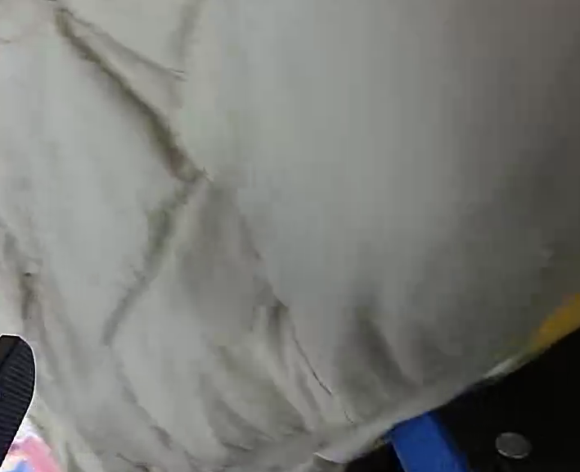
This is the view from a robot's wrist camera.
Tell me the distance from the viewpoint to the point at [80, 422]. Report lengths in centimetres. About 23.8 centimetres.
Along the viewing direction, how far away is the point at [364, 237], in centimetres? Roughly 8.8 centimetres.
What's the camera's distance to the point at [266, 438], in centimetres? 14.1 centimetres or so.
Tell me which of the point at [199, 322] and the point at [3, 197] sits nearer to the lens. That's the point at [199, 322].
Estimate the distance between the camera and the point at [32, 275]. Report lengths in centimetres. Approximately 24.0 centimetres.
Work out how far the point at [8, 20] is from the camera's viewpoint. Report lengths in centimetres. Around 15.2 centimetres.
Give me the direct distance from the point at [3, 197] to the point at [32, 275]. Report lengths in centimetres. It's about 4.5 centimetres.
